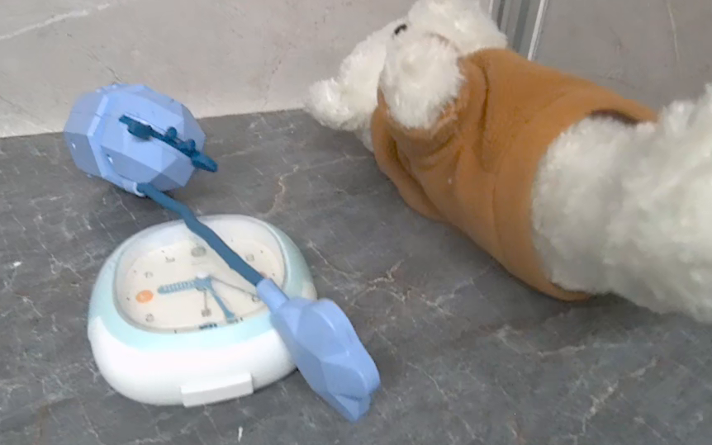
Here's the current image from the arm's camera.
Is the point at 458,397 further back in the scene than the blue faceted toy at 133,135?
No
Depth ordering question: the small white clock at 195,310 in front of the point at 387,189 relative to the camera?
Yes
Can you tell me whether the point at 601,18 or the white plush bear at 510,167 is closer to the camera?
The white plush bear at 510,167
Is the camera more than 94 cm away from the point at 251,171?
No
